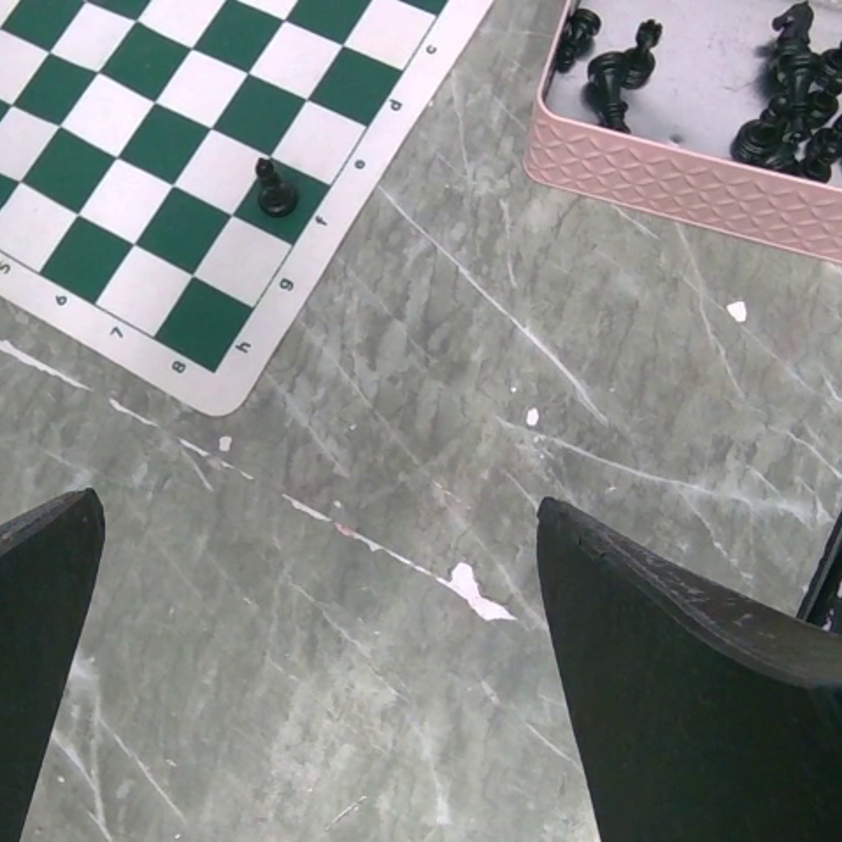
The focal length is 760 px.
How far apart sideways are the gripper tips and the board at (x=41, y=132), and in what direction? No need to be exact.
16 cm to the left
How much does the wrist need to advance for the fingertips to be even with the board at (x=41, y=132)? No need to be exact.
30 cm
